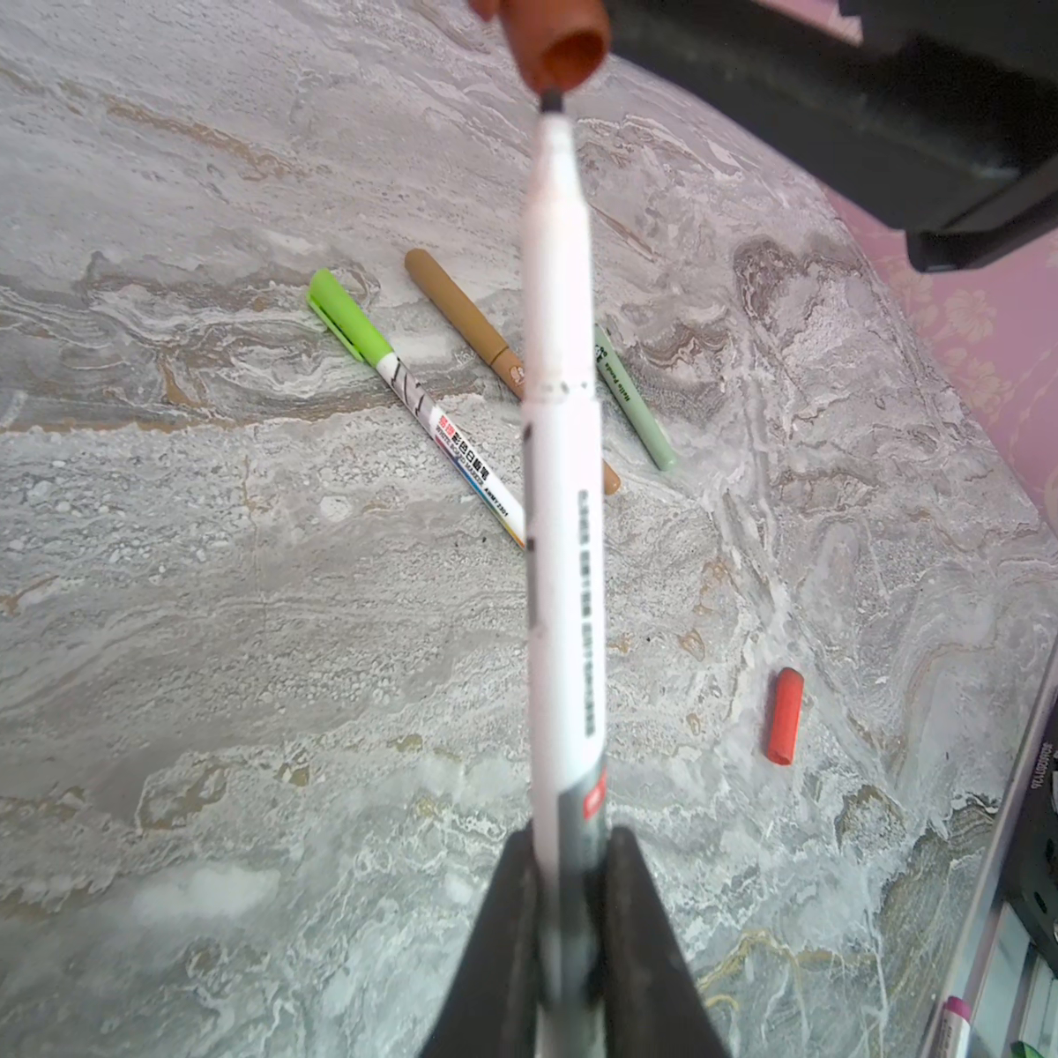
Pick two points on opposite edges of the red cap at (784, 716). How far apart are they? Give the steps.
True span ≈ 4.3 cm
Edges: (779, 764), (790, 667)
Span in pixels = √((790 - 779)² + (764 - 667)²) = 98 px
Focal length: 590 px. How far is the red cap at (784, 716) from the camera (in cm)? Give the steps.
Depth = focal length × true span / span in pixels = 590 × 4.3 / 98 = 25.9 cm
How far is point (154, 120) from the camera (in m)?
0.240
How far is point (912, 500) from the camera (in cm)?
43.9
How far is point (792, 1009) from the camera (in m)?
0.235
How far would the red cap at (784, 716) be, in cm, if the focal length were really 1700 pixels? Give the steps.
Depth = focal length × true span / span in pixels = 1700 × 4.3 / 98 = 74.6 cm
